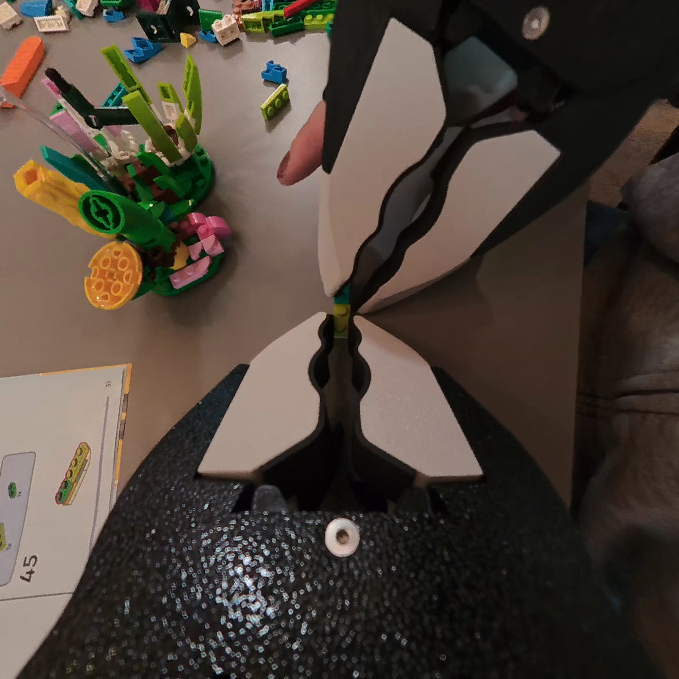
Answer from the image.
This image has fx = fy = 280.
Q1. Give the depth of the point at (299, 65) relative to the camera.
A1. 202 mm

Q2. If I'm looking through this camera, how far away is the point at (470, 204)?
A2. 101 mm

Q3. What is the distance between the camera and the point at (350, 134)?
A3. 91 mm

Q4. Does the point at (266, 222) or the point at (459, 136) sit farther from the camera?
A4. the point at (266, 222)

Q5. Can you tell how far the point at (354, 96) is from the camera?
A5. 85 mm

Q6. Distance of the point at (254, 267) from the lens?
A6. 162 mm

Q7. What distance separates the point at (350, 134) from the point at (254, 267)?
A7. 91 mm

